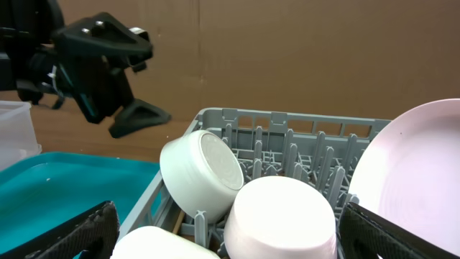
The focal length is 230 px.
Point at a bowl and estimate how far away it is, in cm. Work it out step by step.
Pixel: (202, 173)
Edges: (182, 137), (224, 213)
Apparent span = sqrt((224 - 182)**2 + (213 - 137)**2) = 87 px
Physical span ~ 9.3 cm
Distance from the camera = focal length * physical span / apparent span = 230 * 9.3 / 87 = 24.6 cm
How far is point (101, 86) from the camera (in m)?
0.26
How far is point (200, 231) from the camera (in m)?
0.23
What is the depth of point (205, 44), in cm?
55.9
